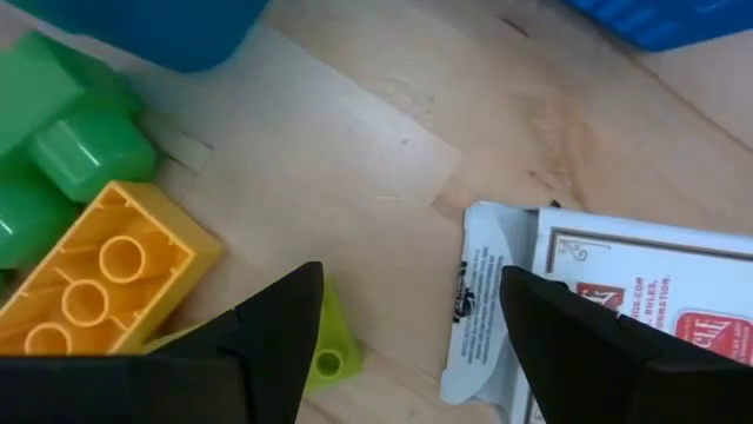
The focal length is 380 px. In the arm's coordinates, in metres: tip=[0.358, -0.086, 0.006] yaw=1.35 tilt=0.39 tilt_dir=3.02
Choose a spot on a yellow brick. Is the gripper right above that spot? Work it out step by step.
Yellow brick: pixel (100, 277)
Where the gripper would land: (410, 271)
Error right in the image ~ -0.089 m
Error up in the image ~ -0.001 m
Image right, in the arm's axes = (cos(yaw), sin(yaw)) = (cos(1.35), sin(1.35)) = (0.219, 0.976)
Image up, in the arm's axes = (-sin(yaw), cos(yaw)) = (-0.976, 0.219)
Move = error right * image right + error up * image up = -0.089 * (0.219, 0.976) + (-0.001) * (-0.976, 0.219) = (-0.019, -0.087) m
Target = tip + move = (0.358, -0.086) + (-0.019, -0.087) = (0.339, -0.173) m
Distance to move = sqrt((-0.019)**2 + (-0.087)**2) = 0.089 m
Lined up (within 0.02 m)? 0.089 >= 0.02, so no
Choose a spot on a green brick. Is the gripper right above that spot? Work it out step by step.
Green brick: pixel (65, 146)
Where the gripper would land: (410, 271)
Error right in the image ~ -0.094 m
Error up in the image ~ 0.035 m
Image right, in the arm's axes = (cos(yaw), sin(yaw)) = (cos(1.35), sin(1.35)) = (0.219, 0.976)
Image up, in the arm's axes = (-sin(yaw), cos(yaw)) = (-0.976, 0.219)
Move = error right * image right + error up * image up = -0.094 * (0.219, 0.976) + 0.035 * (-0.976, 0.219) = (-0.055, -0.084) m
Target = tip + move = (0.358, -0.086) + (-0.055, -0.084) = (0.303, -0.170) m
Distance to move = sqrt((-0.055)**2 + (-0.084)**2) = 0.100 m
Lined up (within 0.02 m)? 0.100 >= 0.02, so no
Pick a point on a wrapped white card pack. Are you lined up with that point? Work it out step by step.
Wrapped white card pack: pixel (654, 267)
Where the gripper would land: (410, 271)
Error right in the image ~ 0.067 m
Error up in the image ~ 0.004 m
Image right, in the arm's axes = (cos(yaw), sin(yaw)) = (cos(1.35), sin(1.35)) = (0.219, 0.976)
Image up, in the arm's axes = (-sin(yaw), cos(yaw)) = (-0.976, 0.219)
Move = error right * image right + error up * image up = 0.067 * (0.219, 0.976) + 0.004 * (-0.976, 0.219) = (0.011, 0.066) m
Target = tip + move = (0.358, -0.086) + (0.011, 0.066) = (0.369, -0.020) m
Distance to move = sqrt(0.011**2 + 0.066**2) = 0.067 m
Lined up (within 0.02 m)? 0.067 >= 0.02, so no
